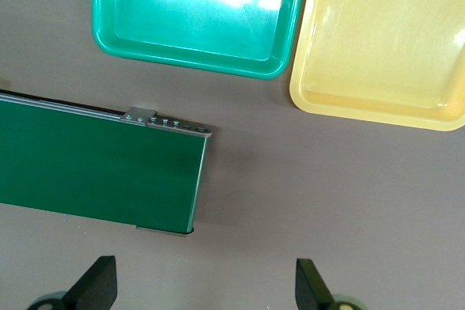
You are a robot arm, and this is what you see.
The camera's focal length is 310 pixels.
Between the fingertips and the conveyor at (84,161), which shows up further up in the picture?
the conveyor at (84,161)
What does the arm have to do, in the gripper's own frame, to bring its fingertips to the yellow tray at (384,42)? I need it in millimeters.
221 to the right, 181 up, 262 forward
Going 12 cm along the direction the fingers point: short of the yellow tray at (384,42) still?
yes
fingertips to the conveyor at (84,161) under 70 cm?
yes
